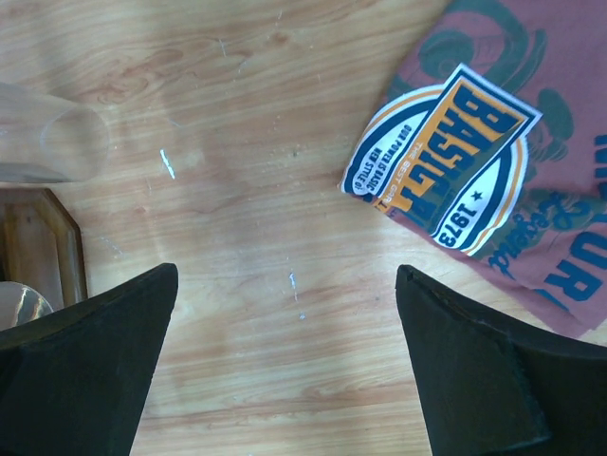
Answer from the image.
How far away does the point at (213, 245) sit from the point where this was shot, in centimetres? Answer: 31.4 cm
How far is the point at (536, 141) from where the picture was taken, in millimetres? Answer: 240 mm
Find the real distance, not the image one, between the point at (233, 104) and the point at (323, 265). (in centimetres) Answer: 15.0 cm
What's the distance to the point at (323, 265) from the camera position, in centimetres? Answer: 30.6 cm
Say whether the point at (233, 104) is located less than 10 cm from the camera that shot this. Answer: no
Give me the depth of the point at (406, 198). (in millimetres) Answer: 263 mm
